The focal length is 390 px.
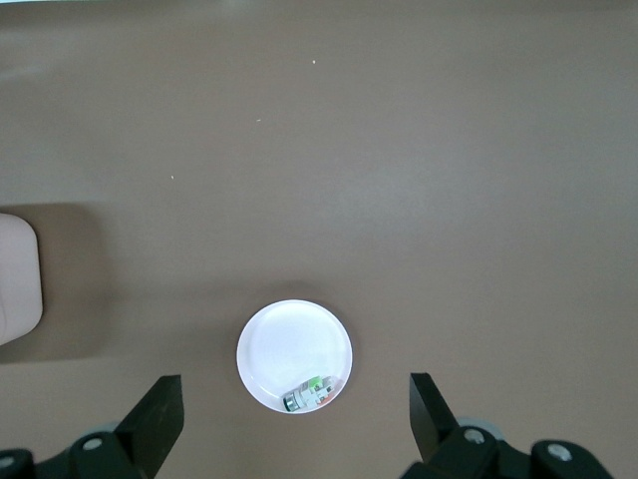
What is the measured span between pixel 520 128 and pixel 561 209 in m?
0.15

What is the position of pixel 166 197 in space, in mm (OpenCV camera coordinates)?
(-251, -72, 625)

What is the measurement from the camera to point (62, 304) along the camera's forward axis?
632mm

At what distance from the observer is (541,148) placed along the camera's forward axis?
0.62 meters

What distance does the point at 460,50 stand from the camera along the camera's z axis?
612mm

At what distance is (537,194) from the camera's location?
618mm

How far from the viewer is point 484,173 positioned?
618 mm

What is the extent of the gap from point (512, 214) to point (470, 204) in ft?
0.23

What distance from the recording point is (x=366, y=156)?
0.62 meters

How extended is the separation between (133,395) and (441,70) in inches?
28.82

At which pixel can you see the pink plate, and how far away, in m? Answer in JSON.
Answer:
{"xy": [288, 345], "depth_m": 0.626}

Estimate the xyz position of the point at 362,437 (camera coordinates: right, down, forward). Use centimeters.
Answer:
(6.8, 32.5, 63.4)

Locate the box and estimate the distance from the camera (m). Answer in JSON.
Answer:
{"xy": [15, 273], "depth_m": 0.563}

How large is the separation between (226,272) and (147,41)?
395 mm

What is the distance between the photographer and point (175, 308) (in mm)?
631

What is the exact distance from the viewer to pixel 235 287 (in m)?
0.63
